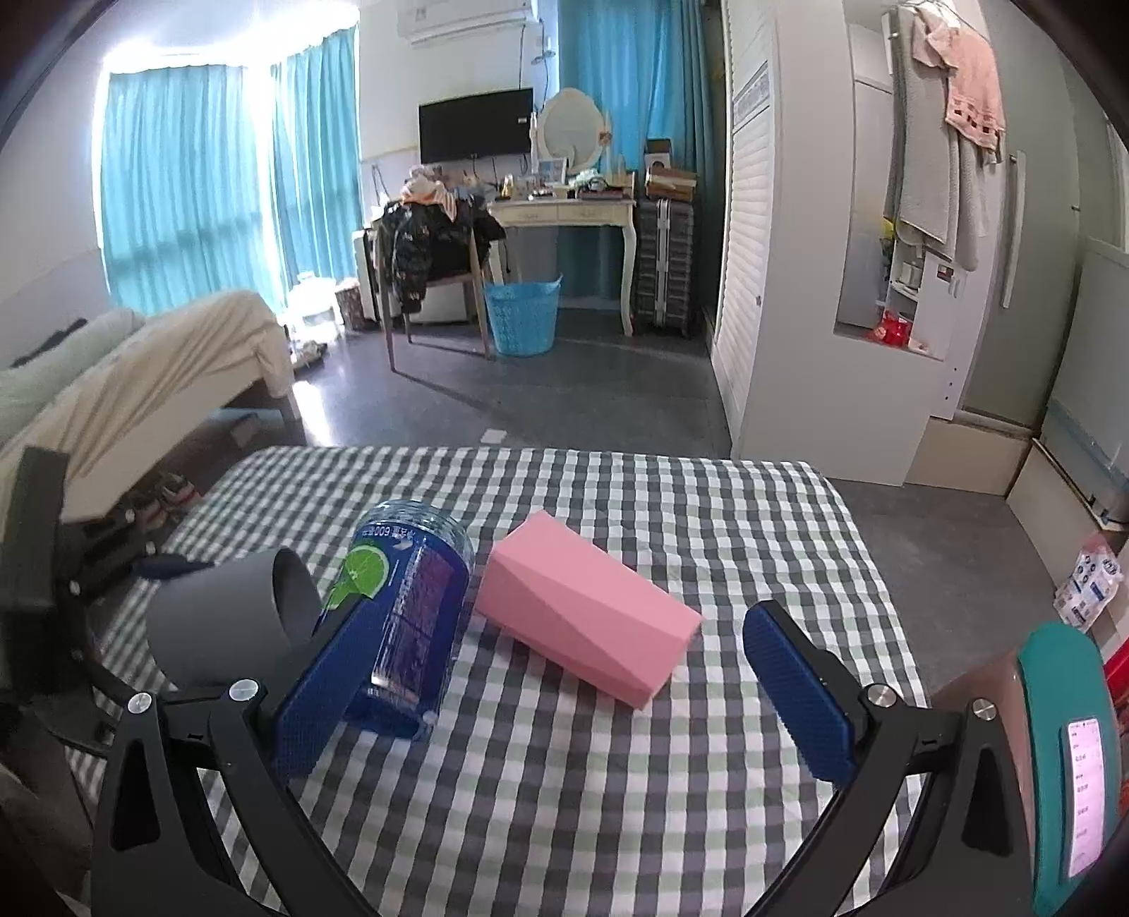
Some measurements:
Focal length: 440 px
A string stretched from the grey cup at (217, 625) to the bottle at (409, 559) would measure 11.3cm.
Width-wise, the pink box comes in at 5.6cm.
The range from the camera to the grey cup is 15.6cm.
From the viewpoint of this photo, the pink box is 18.8cm away.
